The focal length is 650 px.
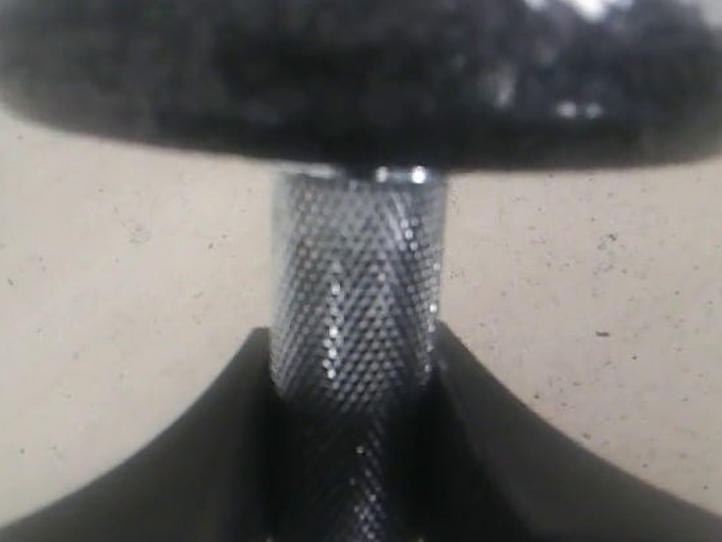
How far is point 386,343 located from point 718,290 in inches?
4.92

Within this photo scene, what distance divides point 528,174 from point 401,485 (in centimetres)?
12.5

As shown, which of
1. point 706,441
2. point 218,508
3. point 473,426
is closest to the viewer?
point 218,508

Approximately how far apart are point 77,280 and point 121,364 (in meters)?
0.04

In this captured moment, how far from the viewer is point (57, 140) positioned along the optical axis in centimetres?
26.3

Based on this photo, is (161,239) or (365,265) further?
(161,239)

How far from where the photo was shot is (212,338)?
220mm

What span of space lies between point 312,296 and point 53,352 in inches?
7.23

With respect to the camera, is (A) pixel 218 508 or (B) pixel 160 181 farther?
(B) pixel 160 181

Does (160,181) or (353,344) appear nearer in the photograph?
(353,344)

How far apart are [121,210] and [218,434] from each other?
0.596 ft

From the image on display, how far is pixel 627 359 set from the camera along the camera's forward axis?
0.18 m

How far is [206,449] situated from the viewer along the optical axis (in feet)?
0.27

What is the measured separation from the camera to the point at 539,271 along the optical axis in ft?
0.63

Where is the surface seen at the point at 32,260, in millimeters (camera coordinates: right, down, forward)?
(-129, -4, 253)

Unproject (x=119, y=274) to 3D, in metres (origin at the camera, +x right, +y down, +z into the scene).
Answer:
(-0.089, 0.001, 0.238)

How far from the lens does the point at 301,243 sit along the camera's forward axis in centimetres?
9.2

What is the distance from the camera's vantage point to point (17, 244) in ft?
0.84

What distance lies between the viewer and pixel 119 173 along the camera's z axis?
0.818 ft

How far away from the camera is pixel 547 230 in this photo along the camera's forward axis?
0.20 metres

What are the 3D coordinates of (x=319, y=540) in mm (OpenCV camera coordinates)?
(-6, 41, 101)

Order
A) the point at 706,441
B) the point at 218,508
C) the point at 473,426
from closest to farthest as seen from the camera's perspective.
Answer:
the point at 218,508, the point at 473,426, the point at 706,441

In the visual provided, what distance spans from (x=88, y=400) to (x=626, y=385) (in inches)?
6.93
